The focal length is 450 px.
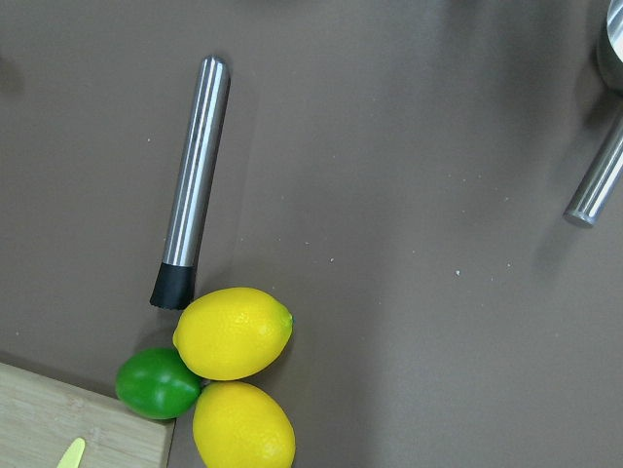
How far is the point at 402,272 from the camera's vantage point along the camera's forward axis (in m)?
0.352

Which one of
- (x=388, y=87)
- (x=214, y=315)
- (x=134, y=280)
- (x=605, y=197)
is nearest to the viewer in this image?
(x=605, y=197)

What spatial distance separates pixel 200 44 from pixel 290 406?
31.1 cm

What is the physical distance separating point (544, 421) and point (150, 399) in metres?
0.297

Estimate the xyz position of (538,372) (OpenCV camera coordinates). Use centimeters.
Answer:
(16.8, 10.4, 33.4)

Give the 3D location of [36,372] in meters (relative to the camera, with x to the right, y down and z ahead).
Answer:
(-0.253, 0.128, 0.411)

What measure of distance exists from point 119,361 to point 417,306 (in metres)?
0.261

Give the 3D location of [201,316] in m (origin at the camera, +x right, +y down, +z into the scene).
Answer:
(-0.081, 0.061, 0.328)

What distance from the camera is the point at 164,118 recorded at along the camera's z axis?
1.272 feet

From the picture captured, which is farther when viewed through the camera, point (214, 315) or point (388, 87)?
point (388, 87)

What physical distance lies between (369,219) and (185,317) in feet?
0.522

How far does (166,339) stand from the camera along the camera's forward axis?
1.273ft

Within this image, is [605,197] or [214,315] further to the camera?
[214,315]

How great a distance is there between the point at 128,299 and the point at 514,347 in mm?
319

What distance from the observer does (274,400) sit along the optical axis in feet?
1.215

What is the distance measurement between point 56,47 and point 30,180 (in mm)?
124

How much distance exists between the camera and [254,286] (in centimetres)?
37.4

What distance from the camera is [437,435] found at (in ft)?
1.139

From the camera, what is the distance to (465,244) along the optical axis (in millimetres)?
343

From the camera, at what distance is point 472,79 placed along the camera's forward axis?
0.342 metres

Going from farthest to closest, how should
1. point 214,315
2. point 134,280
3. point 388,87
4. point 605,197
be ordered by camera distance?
point 134,280 > point 388,87 > point 214,315 > point 605,197

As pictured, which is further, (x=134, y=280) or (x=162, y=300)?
(x=134, y=280)

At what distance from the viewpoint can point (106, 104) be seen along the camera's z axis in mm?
398
